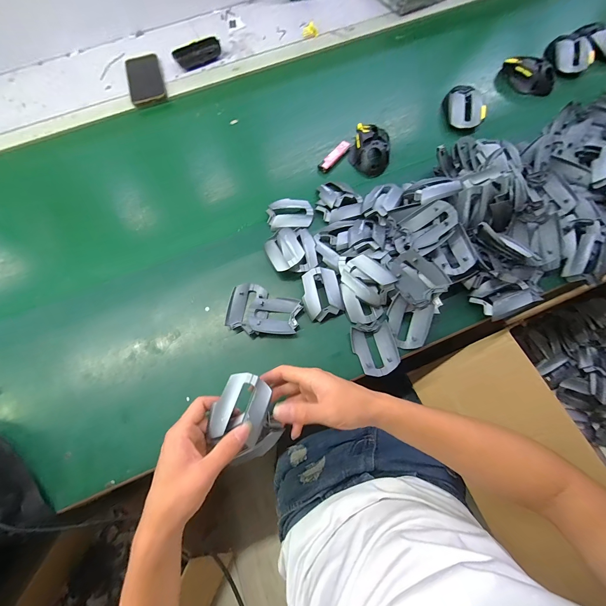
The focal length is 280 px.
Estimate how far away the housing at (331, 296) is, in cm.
45.0
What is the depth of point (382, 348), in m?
0.416
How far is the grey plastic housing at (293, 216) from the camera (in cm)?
49.5
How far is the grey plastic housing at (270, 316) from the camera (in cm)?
44.5
